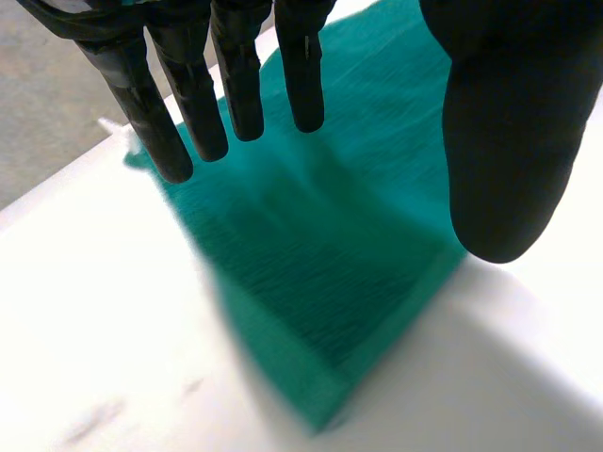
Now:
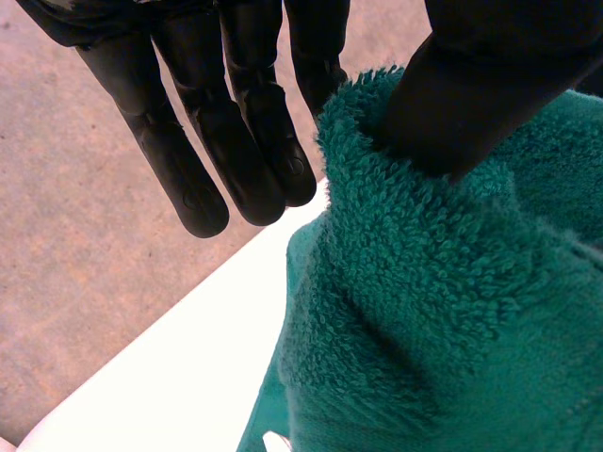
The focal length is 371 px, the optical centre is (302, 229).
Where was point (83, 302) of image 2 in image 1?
[16, 103]
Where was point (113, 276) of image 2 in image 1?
[52, 78]
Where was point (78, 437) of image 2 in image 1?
[19, 225]
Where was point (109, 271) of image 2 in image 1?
[47, 72]
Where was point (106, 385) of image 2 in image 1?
[49, 190]
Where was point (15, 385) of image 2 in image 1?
out of view
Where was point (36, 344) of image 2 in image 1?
out of view
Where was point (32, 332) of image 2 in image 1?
out of view
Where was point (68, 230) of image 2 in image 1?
out of view
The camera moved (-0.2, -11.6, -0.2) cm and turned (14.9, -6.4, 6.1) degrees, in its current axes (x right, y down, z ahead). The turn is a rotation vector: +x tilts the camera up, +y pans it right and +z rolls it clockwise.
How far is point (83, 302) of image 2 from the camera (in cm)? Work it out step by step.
Match in image 1: (16, 103)
Lens distortion: small
Corrected for the turn = (16, 103) rotated by (-14.9, 6.4, -6.1) degrees = (81, 234)
Disparity in y = 234 − 302 = -68 px
Pixels from centre = 234 − 229 = 5 px
Depth = (focal length × move down − pixels from centre × move ahead) ÷ disparity = (371 × (-11.6) − 5 × (-0.2)) ÷ (-68) = (-4303.6 − (-1)) ÷ (-68) = -4302.6 ÷ (-68) = 63.3 cm
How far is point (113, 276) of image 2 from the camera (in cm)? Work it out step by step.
Match in image 1: (52, 78)
Lens distortion: small
Corrected for the turn = (52, 78) rotated by (-14.9, 6.4, -6.1) degrees = (112, 209)
Disparity in y = 209 − 276 = -67 px
Pixels from centre = 209 − 229 = -20 px
Depth = (focal length × move down − pixels from centre × move ahead) ÷ disparity = (371 × (-11.6) − (-20) × (-0.2)) ÷ (-67) = (-4303.6 − 4) ÷ (-67) = -4307.6 ÷ (-67) = 64.3 cm
